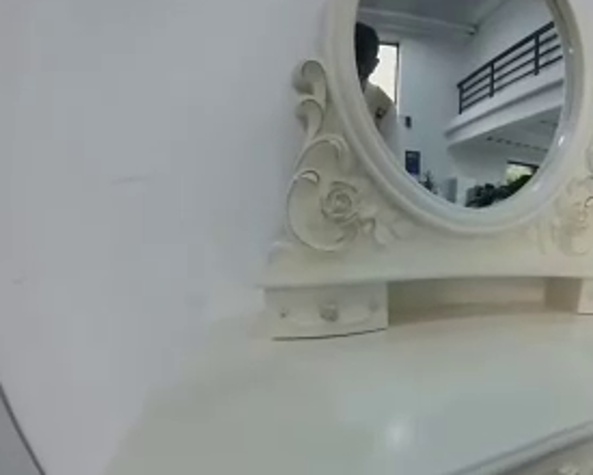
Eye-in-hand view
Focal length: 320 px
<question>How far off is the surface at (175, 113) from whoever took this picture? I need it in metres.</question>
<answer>About 0.590 m.</answer>
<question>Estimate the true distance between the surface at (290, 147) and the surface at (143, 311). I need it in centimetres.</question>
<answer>About 37.7 cm.</answer>
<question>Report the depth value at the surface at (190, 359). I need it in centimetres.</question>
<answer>About 44.4 cm.</answer>
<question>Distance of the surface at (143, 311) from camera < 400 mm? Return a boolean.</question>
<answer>False</answer>
